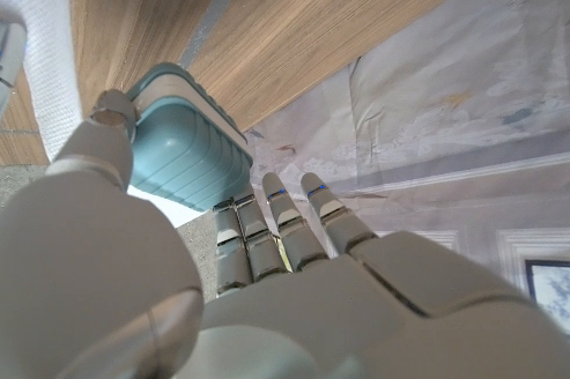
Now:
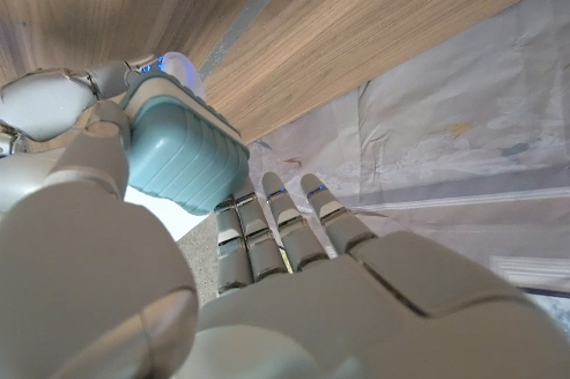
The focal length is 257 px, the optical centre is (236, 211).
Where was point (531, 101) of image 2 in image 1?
[532, 62]
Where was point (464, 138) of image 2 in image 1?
[462, 108]
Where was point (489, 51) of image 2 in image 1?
[485, 13]
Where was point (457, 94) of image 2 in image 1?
[452, 62]
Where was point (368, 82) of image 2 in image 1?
[358, 59]
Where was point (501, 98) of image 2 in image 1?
[499, 63]
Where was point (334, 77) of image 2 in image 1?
[323, 57]
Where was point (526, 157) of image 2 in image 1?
[530, 123]
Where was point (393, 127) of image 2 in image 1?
[387, 104]
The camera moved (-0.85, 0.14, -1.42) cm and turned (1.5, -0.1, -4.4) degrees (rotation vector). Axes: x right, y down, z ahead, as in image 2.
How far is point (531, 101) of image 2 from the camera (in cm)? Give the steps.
Match in image 1: (532, 62)
Lens distortion: small, but non-square pixels can throw off triangulation
Depth ≈ 28.0 cm
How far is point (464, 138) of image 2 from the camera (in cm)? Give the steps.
Match in image 1: (462, 108)
Lens distortion: small, but non-square pixels can throw off triangulation
Depth ≈ 32.6 cm
